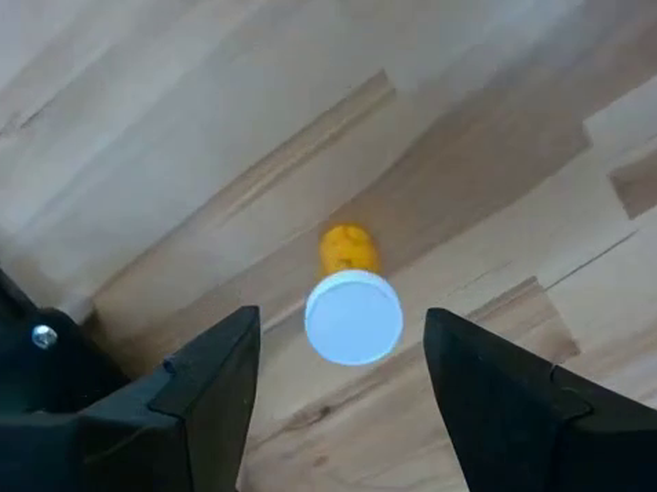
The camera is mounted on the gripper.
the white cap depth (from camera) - 11 cm
